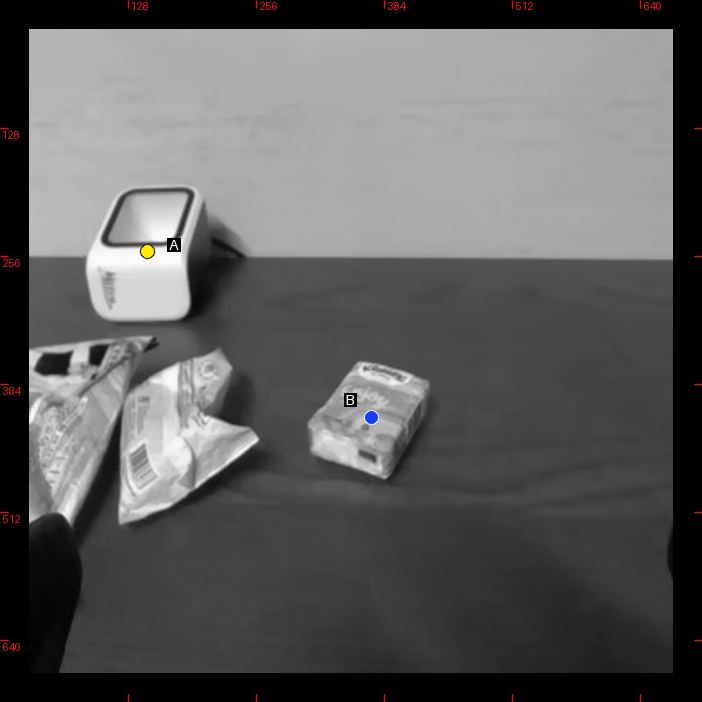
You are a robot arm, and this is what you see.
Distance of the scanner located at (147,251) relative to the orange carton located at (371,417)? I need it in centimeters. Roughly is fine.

26 centimeters

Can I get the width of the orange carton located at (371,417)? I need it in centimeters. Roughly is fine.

5 centimeters

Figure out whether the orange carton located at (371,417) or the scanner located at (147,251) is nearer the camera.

The orange carton

